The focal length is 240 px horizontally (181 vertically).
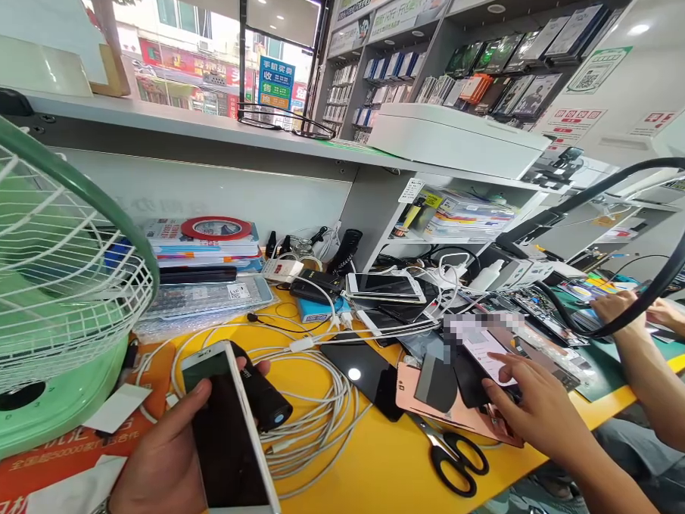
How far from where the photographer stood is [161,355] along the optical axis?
0.33 m

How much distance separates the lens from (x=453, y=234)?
1.658ft

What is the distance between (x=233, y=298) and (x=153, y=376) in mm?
157

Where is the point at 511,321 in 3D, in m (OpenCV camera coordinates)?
(0.349, 0.175, 0.513)

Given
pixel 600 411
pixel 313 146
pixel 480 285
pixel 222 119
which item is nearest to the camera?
pixel 313 146

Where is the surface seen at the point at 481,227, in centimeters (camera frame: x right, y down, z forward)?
(29.6, -8.5, 52.7)

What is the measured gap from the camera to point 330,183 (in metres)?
0.52

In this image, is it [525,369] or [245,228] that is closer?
[525,369]

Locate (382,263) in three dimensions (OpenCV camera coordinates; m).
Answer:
(0.108, 0.024, 0.661)

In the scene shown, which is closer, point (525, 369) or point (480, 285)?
point (525, 369)

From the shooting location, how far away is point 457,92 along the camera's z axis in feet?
5.52

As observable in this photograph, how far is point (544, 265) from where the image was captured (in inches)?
25.97

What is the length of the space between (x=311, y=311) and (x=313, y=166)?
0.37 meters

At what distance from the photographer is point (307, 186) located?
0.51 m

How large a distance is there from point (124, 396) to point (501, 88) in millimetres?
2194

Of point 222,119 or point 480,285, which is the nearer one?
point 222,119

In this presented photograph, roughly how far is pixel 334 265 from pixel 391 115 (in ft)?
1.19

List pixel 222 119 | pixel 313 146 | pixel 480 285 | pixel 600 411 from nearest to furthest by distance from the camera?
1. pixel 313 146
2. pixel 222 119
3. pixel 600 411
4. pixel 480 285

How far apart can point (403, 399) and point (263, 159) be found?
20.92 inches

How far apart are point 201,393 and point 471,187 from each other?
0.65m

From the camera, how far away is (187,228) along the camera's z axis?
41.9cm

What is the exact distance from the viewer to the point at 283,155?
0.44 metres

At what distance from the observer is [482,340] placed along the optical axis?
0.42 meters
